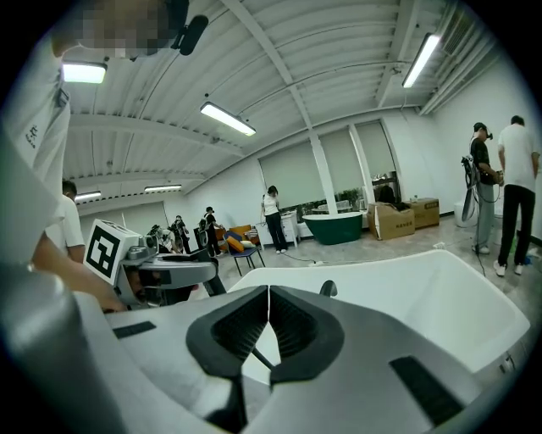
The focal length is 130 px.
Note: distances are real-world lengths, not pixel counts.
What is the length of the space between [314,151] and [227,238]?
2.79 meters

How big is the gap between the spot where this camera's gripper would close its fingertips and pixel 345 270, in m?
0.84

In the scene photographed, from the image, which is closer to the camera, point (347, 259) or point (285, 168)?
point (347, 259)

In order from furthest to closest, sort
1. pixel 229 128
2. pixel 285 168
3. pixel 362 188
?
pixel 285 168
pixel 362 188
pixel 229 128

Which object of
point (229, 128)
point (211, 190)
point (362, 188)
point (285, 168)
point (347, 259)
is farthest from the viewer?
point (211, 190)

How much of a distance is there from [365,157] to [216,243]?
175.87 inches

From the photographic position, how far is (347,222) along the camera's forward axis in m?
2.20

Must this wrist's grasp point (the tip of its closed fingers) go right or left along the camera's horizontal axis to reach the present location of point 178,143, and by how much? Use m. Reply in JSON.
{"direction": "left", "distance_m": 1.884}

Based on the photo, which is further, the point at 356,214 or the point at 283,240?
the point at 283,240

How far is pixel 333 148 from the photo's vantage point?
8.798ft

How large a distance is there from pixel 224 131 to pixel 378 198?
3732mm

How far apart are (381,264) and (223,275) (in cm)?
250.8

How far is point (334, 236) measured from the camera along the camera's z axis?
2366 mm

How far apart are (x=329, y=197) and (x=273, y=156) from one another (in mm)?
1837

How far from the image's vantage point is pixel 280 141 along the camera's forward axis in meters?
3.00

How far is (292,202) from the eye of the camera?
11.122 feet

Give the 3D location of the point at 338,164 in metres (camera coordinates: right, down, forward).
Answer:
(1.615, -1.364, 2.727)

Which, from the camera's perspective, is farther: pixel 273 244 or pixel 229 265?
pixel 273 244

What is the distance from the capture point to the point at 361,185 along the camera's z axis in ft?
8.60

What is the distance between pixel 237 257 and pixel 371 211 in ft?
8.46

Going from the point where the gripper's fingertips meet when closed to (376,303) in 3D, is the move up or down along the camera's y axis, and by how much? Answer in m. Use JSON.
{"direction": "down", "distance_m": 0.476}

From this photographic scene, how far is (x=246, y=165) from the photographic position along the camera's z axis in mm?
3558

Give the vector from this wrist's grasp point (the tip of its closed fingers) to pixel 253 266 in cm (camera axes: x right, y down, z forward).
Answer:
(-30.2, 74.5, 208.9)

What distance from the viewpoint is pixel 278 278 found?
3.019ft

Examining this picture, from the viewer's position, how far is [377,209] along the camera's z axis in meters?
1.86

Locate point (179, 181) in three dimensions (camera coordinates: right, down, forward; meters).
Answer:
(-3.242, -1.406, 3.853)

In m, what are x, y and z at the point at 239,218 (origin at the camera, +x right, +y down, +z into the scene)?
(-1.024, -0.107, 4.047)
